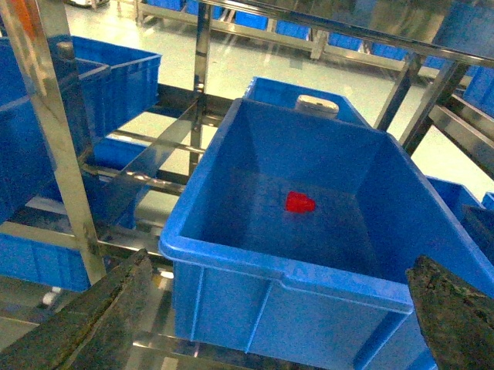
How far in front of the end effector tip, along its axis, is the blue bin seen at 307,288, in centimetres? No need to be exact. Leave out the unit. 11
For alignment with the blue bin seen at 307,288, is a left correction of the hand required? no
